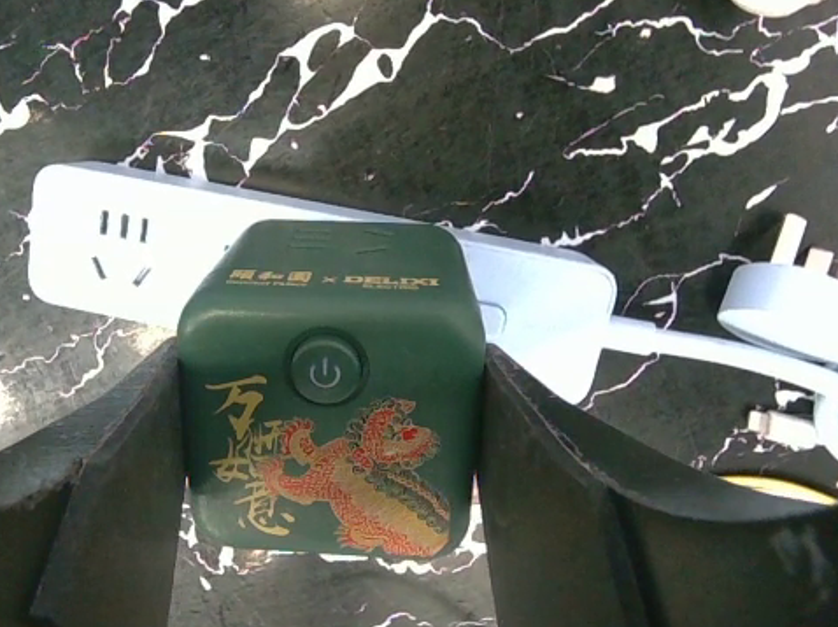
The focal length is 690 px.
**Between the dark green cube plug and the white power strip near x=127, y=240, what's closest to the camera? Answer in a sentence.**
That would be the dark green cube plug.

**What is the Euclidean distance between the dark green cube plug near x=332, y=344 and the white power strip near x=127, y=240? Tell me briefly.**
Approximately 10.6 cm.

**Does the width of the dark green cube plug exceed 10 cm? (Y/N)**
N

